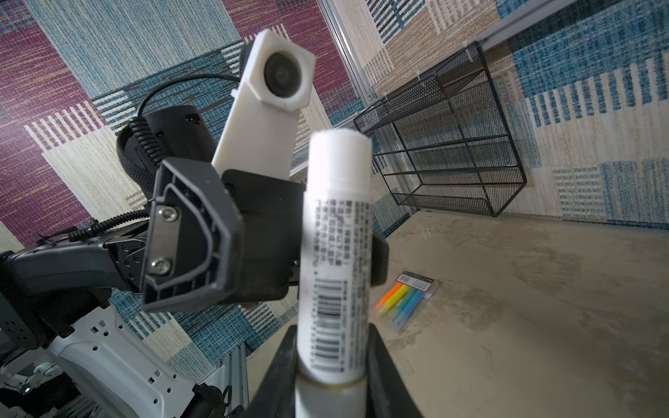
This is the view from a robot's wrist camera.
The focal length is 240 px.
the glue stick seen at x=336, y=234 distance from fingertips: 0.050 metres
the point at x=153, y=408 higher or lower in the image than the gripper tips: lower
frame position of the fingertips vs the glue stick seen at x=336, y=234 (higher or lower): lower
